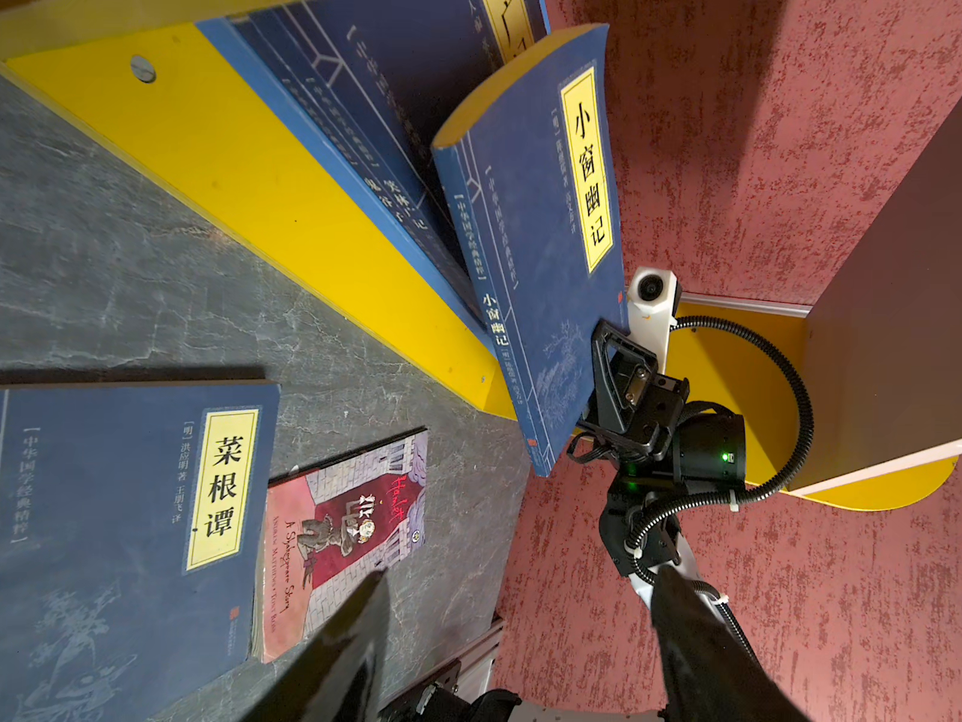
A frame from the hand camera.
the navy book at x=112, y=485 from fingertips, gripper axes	8.1 in left, 2.3 in down and 3.9 in forward
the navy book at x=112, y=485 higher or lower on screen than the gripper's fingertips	higher
